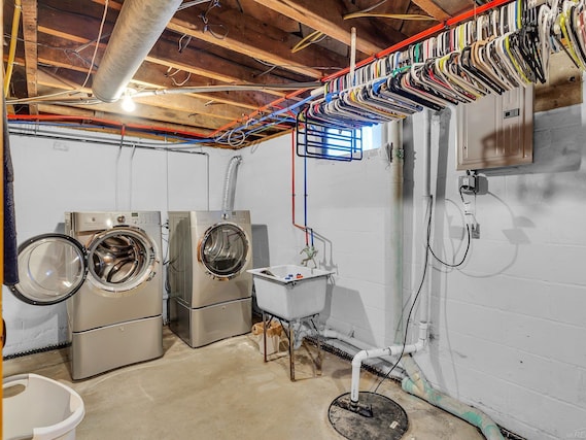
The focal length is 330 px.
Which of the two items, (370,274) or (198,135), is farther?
(198,135)

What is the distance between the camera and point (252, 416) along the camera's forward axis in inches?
89.2

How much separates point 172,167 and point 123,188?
0.63m

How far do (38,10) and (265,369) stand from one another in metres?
2.85

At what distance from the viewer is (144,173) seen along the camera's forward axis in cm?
395

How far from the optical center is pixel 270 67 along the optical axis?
250cm

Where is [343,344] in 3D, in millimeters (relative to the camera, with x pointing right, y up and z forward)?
(472, -1163, 3097)

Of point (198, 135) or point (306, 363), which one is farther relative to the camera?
point (198, 135)

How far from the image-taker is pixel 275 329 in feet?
10.5

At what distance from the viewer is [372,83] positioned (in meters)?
1.68

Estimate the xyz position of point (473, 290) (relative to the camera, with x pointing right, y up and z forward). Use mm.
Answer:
(1178, -458, 2164)

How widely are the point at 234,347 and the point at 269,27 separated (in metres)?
2.81

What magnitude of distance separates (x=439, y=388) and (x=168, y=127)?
359 centimetres

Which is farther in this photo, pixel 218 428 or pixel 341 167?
pixel 341 167

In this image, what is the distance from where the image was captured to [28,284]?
2694 mm

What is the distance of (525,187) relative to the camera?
6.22ft

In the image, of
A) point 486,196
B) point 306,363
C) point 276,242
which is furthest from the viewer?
point 276,242

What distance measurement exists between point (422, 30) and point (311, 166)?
1581mm

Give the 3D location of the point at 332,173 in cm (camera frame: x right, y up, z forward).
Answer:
(37, 44, 317)

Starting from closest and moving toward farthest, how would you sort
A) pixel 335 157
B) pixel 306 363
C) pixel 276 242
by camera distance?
1. pixel 335 157
2. pixel 306 363
3. pixel 276 242

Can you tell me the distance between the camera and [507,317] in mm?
2013

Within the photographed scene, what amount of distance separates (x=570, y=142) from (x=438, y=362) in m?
1.61

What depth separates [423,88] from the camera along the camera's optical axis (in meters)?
1.53
